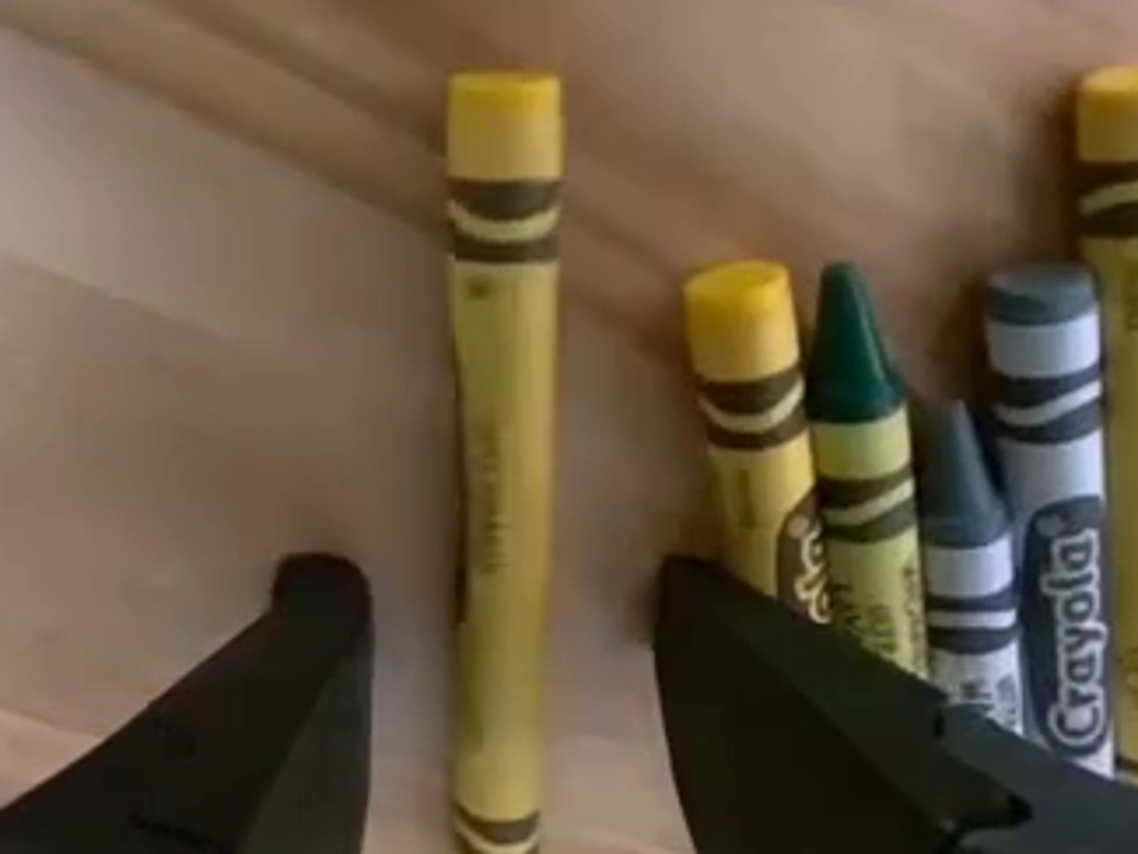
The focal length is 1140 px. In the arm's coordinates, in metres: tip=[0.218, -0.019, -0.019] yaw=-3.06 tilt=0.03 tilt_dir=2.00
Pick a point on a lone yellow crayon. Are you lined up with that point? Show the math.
Lone yellow crayon: pixel (498, 516)
Spot straight below the gripper: (529, 606)
Gap right in the picture ≈ -0.004 m
Gap up in the picture ≈ 0.012 m
Picture right, in the arm's axes = (cos(yaw), sin(yaw)) = (cos(-3.06), sin(-3.06)) = (-0.997, -0.082)
Picture up, in the arm's axes = (-sin(yaw), cos(yaw)) = (0.082, -0.997)
Move = gap right × picture right + gap up × picture up = -0.004 × (-0.997, -0.082) + 0.012 × (0.082, -0.997) = (0.005, -0.012) m
New position = tip + move = (0.218, -0.019) + (0.005, -0.012) = (0.223, -0.031) m
Distance to move = √(0.005² + (-0.012)²) = 0.013 m
Lined up (within 0.02 m)? 0.013 < 0.02, so yes
